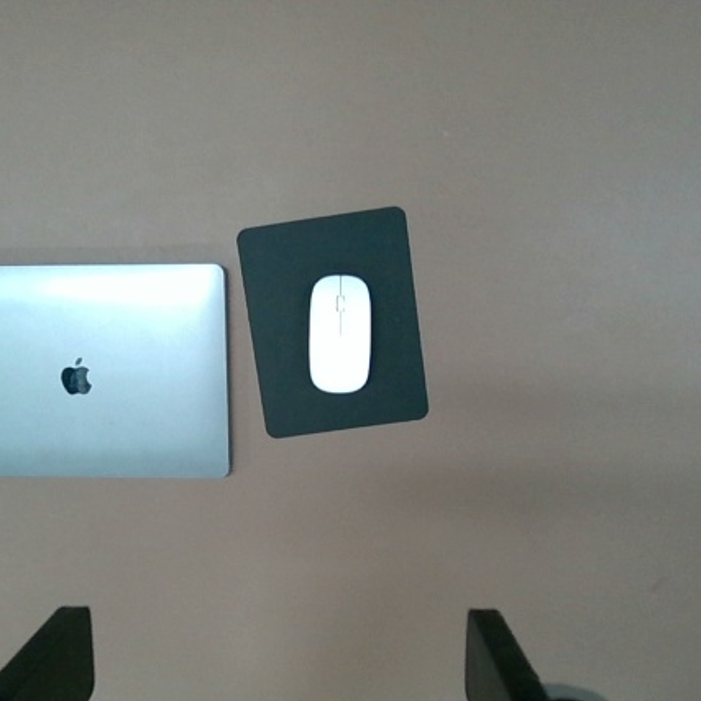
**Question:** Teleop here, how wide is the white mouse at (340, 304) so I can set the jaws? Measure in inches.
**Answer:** 2.3 in

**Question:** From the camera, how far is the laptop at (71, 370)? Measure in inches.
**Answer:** 24.9 in

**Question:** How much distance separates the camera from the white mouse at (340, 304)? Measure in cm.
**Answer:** 60.2 cm

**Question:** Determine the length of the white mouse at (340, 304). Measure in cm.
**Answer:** 11.3 cm

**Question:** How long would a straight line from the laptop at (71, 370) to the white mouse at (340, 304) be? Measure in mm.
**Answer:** 275 mm

